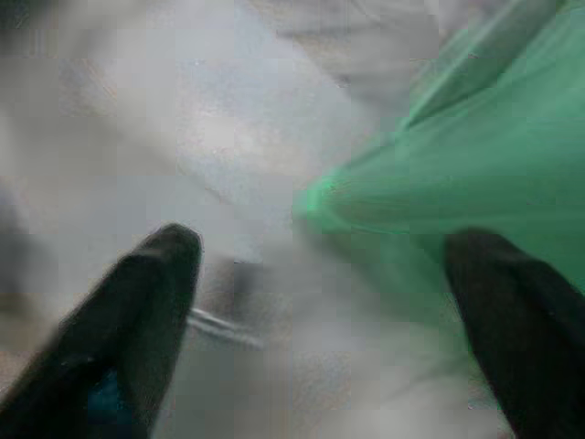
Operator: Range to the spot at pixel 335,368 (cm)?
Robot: Looks like 66.8 centimetres.
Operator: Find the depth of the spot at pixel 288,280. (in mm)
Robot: The camera is 641 millimetres from the spot at pixel 288,280.
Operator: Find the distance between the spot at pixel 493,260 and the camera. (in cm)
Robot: It's roughly 7.7 centimetres from the lens.
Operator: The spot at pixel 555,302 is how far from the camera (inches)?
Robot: Close to 2.5 inches.
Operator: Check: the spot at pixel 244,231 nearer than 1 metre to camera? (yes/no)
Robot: yes
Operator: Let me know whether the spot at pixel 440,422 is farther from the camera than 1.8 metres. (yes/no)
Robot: no
